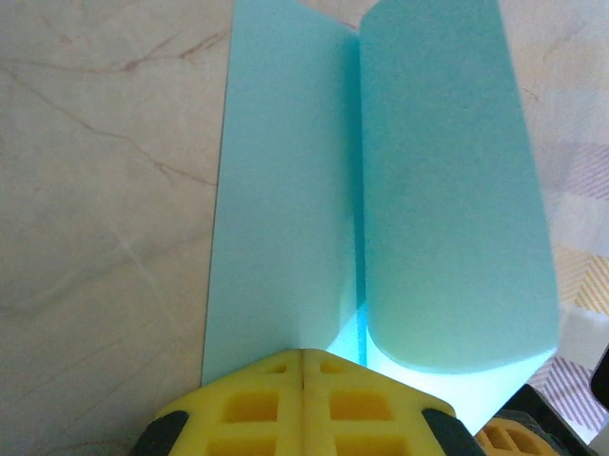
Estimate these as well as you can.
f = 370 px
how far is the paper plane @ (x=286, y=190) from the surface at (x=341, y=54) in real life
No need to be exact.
3 cm
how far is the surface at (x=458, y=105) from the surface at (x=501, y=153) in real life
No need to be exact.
1 cm
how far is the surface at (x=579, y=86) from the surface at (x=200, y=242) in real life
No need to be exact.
26 cm
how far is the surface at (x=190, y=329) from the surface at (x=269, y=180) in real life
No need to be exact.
3 cm
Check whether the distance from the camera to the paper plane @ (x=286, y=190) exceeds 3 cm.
yep
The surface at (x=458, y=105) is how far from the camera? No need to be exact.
7 cm
